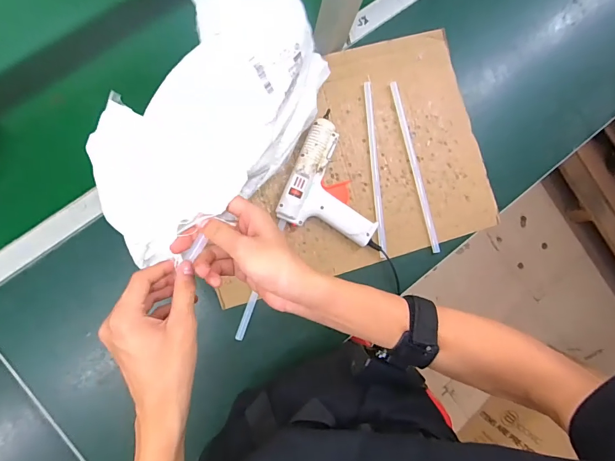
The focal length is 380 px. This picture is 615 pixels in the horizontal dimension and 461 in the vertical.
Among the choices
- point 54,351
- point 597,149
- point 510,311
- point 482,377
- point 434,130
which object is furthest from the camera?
point 510,311

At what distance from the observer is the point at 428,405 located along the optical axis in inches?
15.45

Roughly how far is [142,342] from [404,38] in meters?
0.62

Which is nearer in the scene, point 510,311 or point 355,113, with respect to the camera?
point 355,113

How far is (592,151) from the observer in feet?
4.29

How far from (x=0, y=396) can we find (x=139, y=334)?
16.76 inches

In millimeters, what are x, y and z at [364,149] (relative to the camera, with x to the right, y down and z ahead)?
(98, -138, 647)

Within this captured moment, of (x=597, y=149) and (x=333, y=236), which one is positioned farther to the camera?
(x=597, y=149)

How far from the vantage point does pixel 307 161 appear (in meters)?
0.59

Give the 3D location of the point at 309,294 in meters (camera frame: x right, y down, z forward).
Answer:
(0.002, 0.057, 0.339)

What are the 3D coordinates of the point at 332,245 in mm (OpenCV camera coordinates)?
(41, 25, 630)

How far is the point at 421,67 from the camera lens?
66.6cm

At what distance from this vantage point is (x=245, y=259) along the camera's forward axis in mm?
335

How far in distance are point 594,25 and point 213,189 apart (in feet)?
2.71

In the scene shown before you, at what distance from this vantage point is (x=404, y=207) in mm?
652

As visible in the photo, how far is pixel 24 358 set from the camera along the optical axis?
0.56 meters

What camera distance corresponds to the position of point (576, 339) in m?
1.51

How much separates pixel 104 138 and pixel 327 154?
0.35m

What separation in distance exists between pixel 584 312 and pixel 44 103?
6.062 feet

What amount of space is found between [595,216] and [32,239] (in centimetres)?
167.9

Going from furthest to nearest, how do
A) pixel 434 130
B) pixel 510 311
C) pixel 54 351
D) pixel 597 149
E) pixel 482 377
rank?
pixel 510 311
pixel 597 149
pixel 434 130
pixel 54 351
pixel 482 377

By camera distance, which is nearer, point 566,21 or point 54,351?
point 54,351

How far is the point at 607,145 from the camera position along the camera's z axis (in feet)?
4.22
